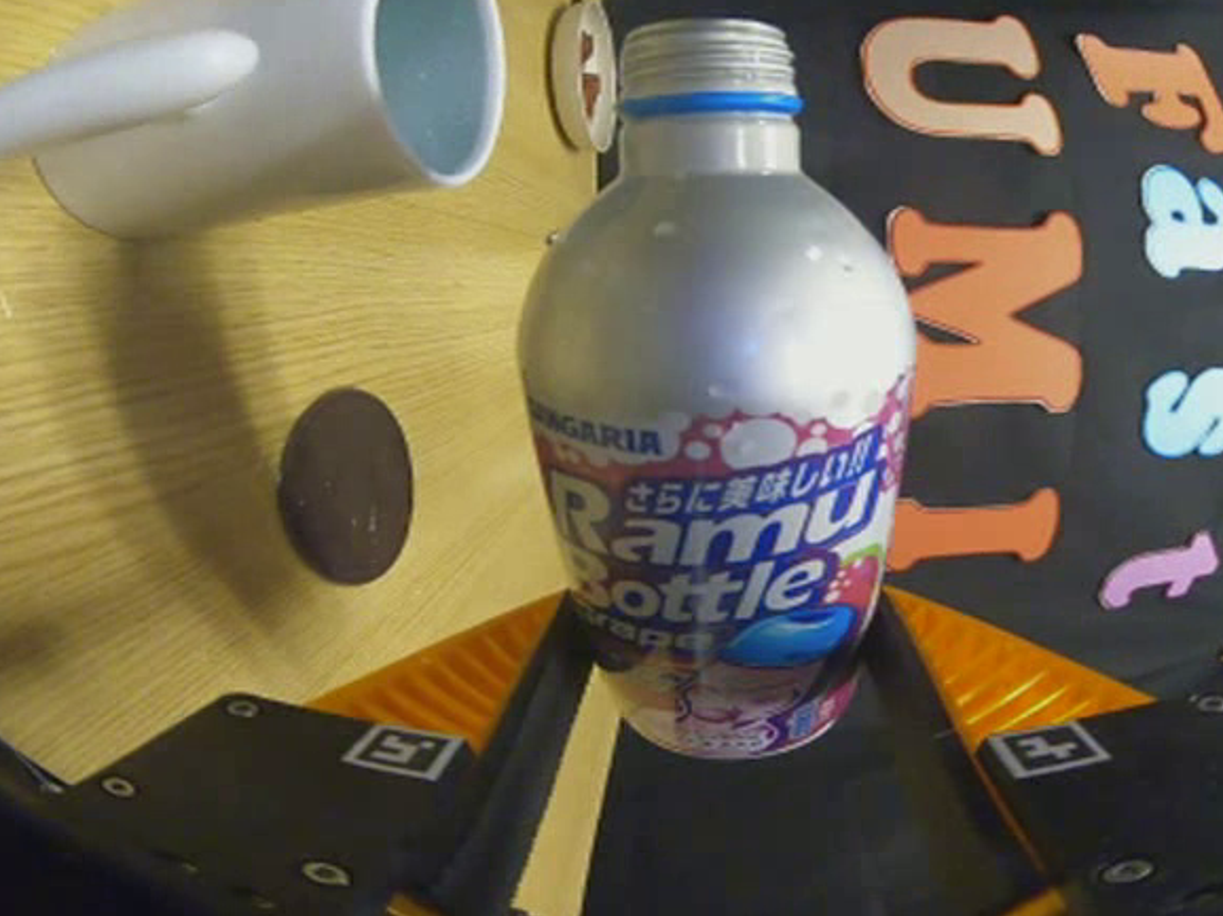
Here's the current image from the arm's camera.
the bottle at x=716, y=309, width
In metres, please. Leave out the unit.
0.06
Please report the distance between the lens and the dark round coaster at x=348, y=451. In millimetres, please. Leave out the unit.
246
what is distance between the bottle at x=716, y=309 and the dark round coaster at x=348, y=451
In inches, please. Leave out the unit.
9
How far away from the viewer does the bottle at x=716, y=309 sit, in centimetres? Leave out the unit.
8
